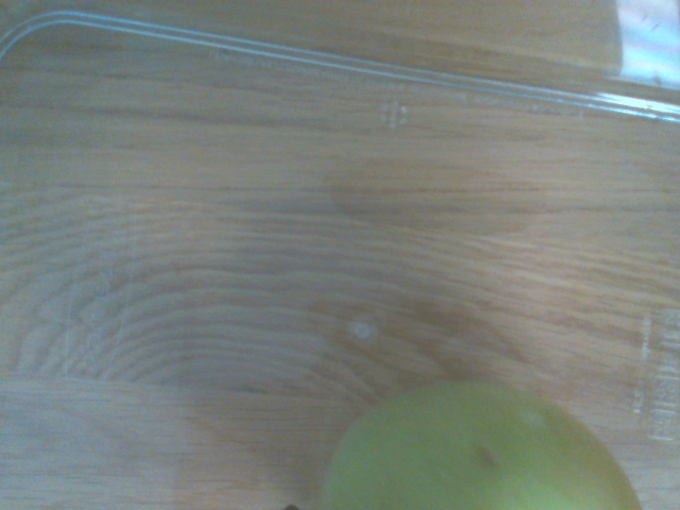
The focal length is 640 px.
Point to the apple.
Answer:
(477, 453)

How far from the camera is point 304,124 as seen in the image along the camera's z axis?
0.594 feet

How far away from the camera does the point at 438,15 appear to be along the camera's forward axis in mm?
184

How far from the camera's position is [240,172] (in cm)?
18.0
